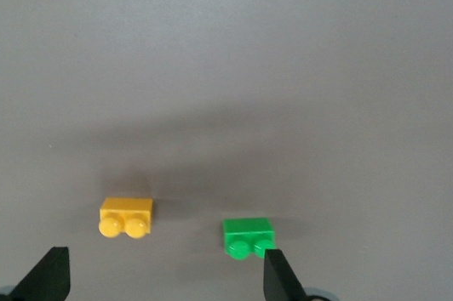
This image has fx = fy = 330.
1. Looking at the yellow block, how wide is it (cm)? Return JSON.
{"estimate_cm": 6.2}
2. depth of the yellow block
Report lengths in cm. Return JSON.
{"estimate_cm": 40.5}
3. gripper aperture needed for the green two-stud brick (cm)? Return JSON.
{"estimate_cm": 6.4}
